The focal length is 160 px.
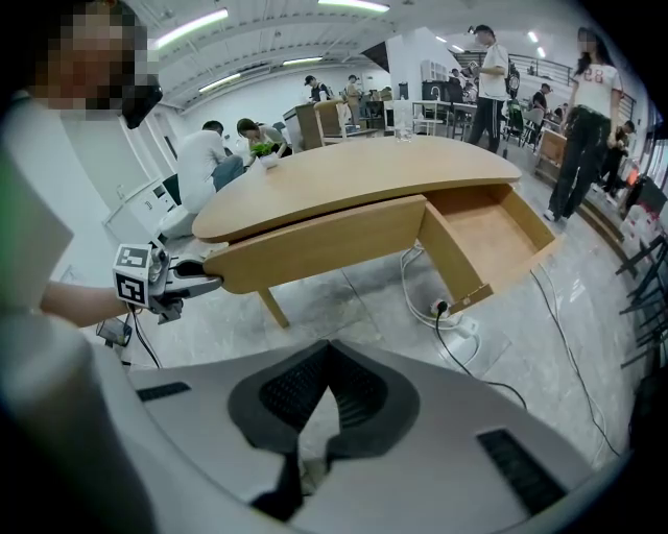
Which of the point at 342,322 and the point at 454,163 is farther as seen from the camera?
the point at 342,322

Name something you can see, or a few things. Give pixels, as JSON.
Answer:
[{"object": "drawer box", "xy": [491, 235]}]

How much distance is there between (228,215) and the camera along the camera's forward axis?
0.929 feet

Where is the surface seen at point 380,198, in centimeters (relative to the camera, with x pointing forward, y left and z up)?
(23.5, -7.7, 10.1)

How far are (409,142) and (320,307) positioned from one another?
0.71 meters

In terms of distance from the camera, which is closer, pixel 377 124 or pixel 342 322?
pixel 342 322

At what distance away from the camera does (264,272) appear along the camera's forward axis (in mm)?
292

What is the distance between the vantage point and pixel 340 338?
0.52 m

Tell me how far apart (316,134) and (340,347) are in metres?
2.06

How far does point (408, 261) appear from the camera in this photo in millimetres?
675

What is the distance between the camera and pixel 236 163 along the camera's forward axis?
1.09 metres

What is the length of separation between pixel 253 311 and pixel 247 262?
0.49 m

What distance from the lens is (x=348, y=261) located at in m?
0.32

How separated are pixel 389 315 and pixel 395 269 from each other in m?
0.21

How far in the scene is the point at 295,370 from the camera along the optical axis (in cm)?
7.7

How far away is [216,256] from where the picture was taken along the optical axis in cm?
23.2

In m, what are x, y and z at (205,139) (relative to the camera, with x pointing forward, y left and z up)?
(0.852, 1.011, 0.984)

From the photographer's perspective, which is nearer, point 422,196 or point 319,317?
point 422,196
